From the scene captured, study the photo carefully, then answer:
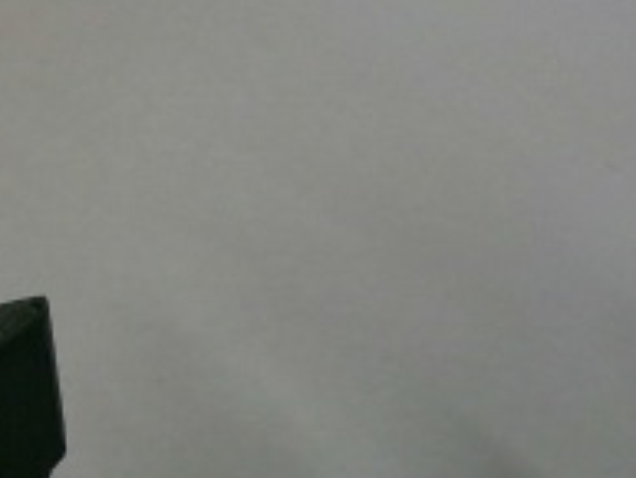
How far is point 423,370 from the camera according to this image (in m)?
0.13

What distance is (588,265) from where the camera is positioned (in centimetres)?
15.4

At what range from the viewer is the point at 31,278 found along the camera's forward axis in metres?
0.14

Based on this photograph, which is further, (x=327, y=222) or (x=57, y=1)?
(x=57, y=1)

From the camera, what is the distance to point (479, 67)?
0.19 m

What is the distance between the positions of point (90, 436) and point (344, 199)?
0.236 ft

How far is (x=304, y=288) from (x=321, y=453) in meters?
0.03

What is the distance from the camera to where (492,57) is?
0.20m

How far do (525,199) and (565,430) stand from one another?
5.6cm

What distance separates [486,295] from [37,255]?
89mm

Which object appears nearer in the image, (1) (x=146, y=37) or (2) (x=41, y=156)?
(2) (x=41, y=156)

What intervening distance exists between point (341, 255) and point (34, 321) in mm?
75

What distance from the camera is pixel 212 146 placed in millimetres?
163

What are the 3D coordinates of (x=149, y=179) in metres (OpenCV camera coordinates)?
(-0.036, -0.013, 0.154)

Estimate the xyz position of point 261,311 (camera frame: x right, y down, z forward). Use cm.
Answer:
(-1.1, 1.4, 13.7)

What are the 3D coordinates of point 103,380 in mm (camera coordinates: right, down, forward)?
(-37, 25, 125)

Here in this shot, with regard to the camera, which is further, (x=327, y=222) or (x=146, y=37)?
(x=146, y=37)

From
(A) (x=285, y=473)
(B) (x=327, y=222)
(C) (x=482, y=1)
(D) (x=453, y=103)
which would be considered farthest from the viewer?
(C) (x=482, y=1)

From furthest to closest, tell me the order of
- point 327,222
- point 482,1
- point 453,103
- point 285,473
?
point 482,1, point 453,103, point 327,222, point 285,473

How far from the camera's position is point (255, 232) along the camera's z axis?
0.489 feet

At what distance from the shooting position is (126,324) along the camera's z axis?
132 mm

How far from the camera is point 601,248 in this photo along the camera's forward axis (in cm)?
15.8

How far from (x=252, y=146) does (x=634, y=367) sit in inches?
3.69
